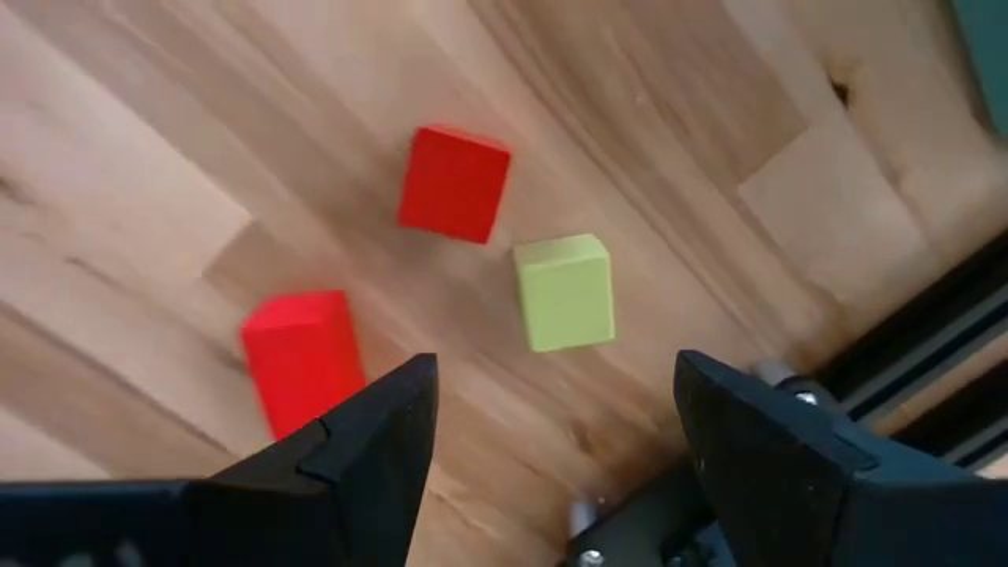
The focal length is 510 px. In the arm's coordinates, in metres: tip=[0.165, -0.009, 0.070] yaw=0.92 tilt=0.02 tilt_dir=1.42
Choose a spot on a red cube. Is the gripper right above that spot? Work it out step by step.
Red cube: pixel (454, 186)
Spot straight below the gripper: (545, 283)
Gap right in the picture ≈ -0.027 m
Gap up in the picture ≈ 0.031 m
Picture right, in the arm's axes = (cos(yaw), sin(yaw)) = (cos(0.92), sin(0.92)) = (0.606, 0.796)
Picture up, in the arm's axes = (-sin(yaw), cos(yaw)) = (-0.796, 0.606)
Move = gap right × picture right + gap up × picture up = -0.027 × (0.606, 0.796) + 0.031 × (-0.796, 0.606) = (-0.041, -0.003) m
Goal = tip + move = (0.165, -0.009) + (-0.041, -0.003) = (0.124, -0.012) m
Length of the move = √((-0.041)² + (-0.003)²) = 0.041 m
Lined up (within 0.02 m)? 0.041 ≥ 0.02, so no
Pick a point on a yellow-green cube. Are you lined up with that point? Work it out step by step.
Yellow-green cube: pixel (563, 292)
Spot straight below the gripper: (545, 283)
Gap right in the picture ≈ 0.005 m
Gap up in the picture ≈ -0.003 m
Picture right, in the arm's axes = (cos(yaw), sin(yaw)) = (cos(0.92), sin(0.92)) = (0.606, 0.796)
Picture up, in the arm's axes = (-sin(yaw), cos(yaw)) = (-0.796, 0.606)
Move = gap right × picture right + gap up × picture up = 0.005 × (0.606, 0.796) + (-0.003) × (-0.796, 0.606) = (0.005, 0.002) m
Goal = tip + move = (0.165, -0.009) + (0.005, 0.002) = (0.170, -0.007) m
Length of the move = √(0.005² + 0.002²) = 0.005 m
Lined up (within 0.02 m)? 0.005 < 0.02, so yes
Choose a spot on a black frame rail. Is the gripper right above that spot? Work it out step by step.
Black frame rail: pixel (930, 329)
Spot straight below the gripper: (545, 283)
Gap right in the picture ≈ 0.148 m
Gap up in the picture ≈ -0.028 m
Picture right, in the arm's axes = (cos(yaw), sin(yaw)) = (cos(0.92), sin(0.92)) = (0.606, 0.796)
Picture up, in the arm's axes = (-sin(yaw), cos(yaw)) = (-0.796, 0.606)
Move = gap right × picture right + gap up × picture up = 0.148 × (0.606, 0.796) + (-0.028) × (-0.796, 0.606) = (0.112, 0.101) m
Goal = tip + move = (0.165, -0.009) + (0.112, 0.101) = (0.277, 0.092) m
Length of the move = √(0.112² + 0.101²) = 0.151 m
Lined up (within 0.02 m)? 0.151 ≥ 0.02, so no
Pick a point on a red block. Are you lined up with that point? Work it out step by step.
Red block: pixel (300, 361)
Spot straight below the gripper: (545, 283)
Gap right in the picture ≈ -0.080 m
Gap up in the picture ≈ -0.026 m
Picture right, in the arm's axes = (cos(yaw), sin(yaw)) = (cos(0.92), sin(0.92)) = (0.606, 0.796)
Picture up, in the arm's axes = (-sin(yaw), cos(yaw)) = (-0.796, 0.606)
Move = gap right × picture right + gap up × picture up = -0.080 × (0.606, 0.796) + (-0.026) × (-0.796, 0.606) = (-0.028, -0.079) m
Goal = tip + move = (0.165, -0.009) + (-0.028, -0.079) = (0.137, -0.088) m
Length of the move = √((-0.028)² + (-0.079)²) = 0.084 m
Lined up (within 0.02 m)? 0.084 ≥ 0.02, so no
